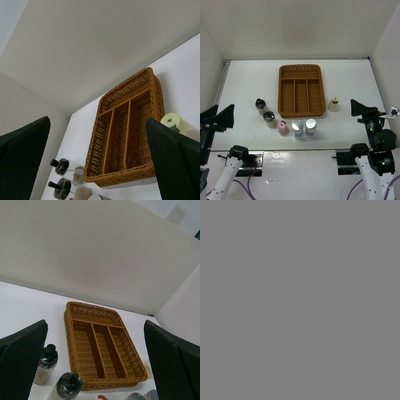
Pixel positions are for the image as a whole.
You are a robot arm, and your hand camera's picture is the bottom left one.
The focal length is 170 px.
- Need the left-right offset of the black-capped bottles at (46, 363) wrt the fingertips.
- 14.0 centimeters to the left
